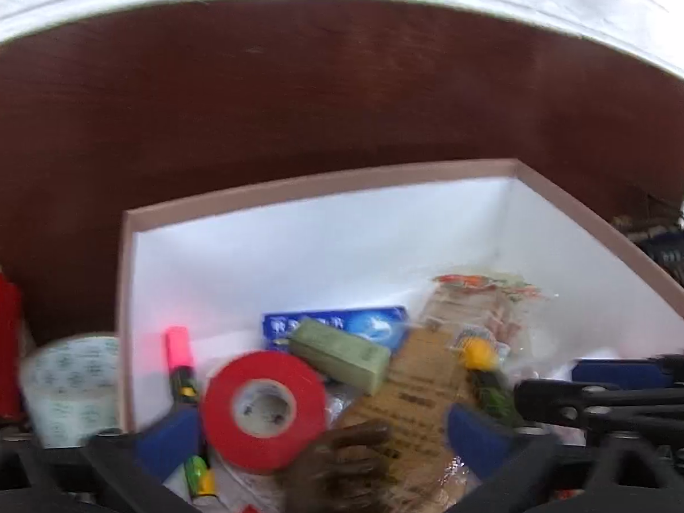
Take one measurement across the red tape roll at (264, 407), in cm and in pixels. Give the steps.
Real size ≈ 7.3 cm
Edge pixels: (218, 451), (308, 365)
Size in the image = sqrt((308 - 218)^2 + (451 - 365)^2) = 124 px
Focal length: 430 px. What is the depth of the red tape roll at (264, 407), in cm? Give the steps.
Depth = focal length * real size / size in the image = 430 * 7.3 / 124 = 25.3 cm
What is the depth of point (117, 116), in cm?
22.8
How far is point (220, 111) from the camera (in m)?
0.252
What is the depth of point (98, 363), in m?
0.271
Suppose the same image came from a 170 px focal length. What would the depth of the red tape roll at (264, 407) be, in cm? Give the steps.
Depth = focal length * real size / size in the image = 170 * 7.3 / 124 = 10.0 cm
